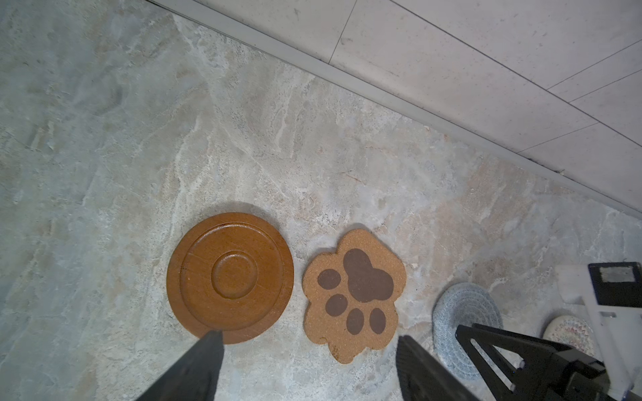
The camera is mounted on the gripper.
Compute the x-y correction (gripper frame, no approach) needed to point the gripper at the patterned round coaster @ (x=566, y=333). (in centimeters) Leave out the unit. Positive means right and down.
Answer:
(+36.0, +20.1)
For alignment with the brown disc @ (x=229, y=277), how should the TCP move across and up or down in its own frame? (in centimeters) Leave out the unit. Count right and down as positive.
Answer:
(-7.6, +5.8)
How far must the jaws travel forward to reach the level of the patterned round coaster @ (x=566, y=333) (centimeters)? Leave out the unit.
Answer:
14.7
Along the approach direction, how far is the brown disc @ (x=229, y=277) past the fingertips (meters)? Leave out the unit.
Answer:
0.096
